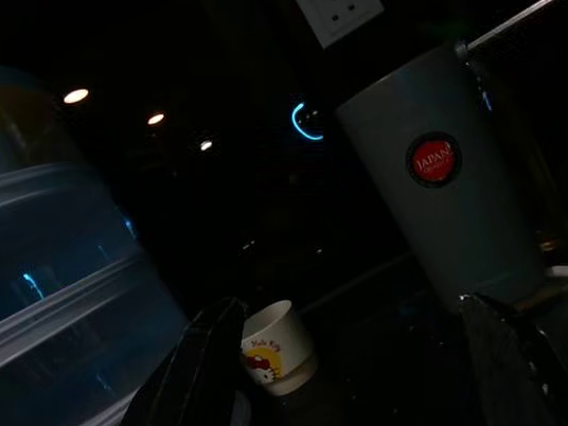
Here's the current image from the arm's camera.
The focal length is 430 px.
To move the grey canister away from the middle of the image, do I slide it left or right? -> right
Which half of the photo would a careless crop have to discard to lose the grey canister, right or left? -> right
